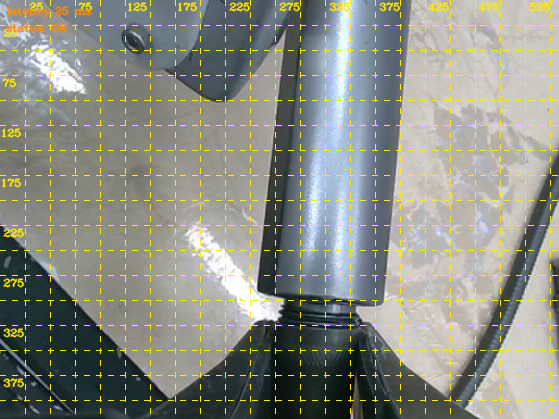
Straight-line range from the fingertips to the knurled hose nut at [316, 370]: twenty-five millimetres.
